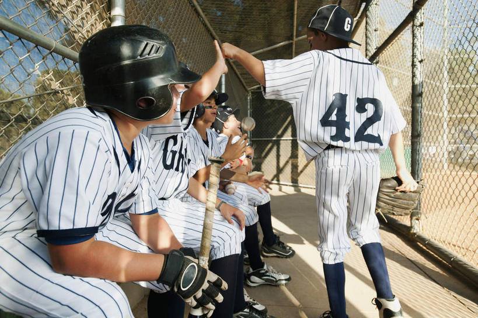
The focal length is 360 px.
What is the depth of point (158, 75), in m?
0.86
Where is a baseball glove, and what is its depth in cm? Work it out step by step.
Position in the image: (396, 197)
Edge pixels: (377, 198), (419, 197)
Span in pixels = sqrt((419 - 377)^2 + (198 - 197)^2) = 42 px
Physical span ≈ 17.9 cm
Distance = focal length * physical span / span in pixels = 360 * 17.9 / 42 = 153.4 cm
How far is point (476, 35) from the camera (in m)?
1.67
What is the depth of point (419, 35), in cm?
208.2
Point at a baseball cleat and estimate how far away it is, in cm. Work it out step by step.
Position in the image: (265, 276)
Edge pixels: (246, 276), (290, 277)
Span in pixels = sqrt((290 - 246)^2 + (277 - 276)^2) = 44 px
Physical span ≈ 19.8 cm
Distance = focal length * physical span / span in pixels = 360 * 19.8 / 44 = 162.0 cm
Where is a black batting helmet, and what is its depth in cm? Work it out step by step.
Position in the image: (132, 71)
Edge pixels: (79, 57), (198, 79)
Span in pixels = sqrt((198 - 79)^2 + (79 - 57)^2) = 121 px
Physical span ≈ 28.3 cm
Distance = focal length * physical span / span in pixels = 360 * 28.3 / 121 = 84.2 cm
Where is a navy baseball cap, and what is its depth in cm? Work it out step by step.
Position in the image: (333, 22)
Edge pixels: (314, 13), (359, 44)
Span in pixels = sqrt((359 - 314)^2 + (44 - 13)^2) = 55 px
Physical span ≈ 19.8 cm
Distance = focal length * physical span / span in pixels = 360 * 19.8 / 55 = 129.6 cm
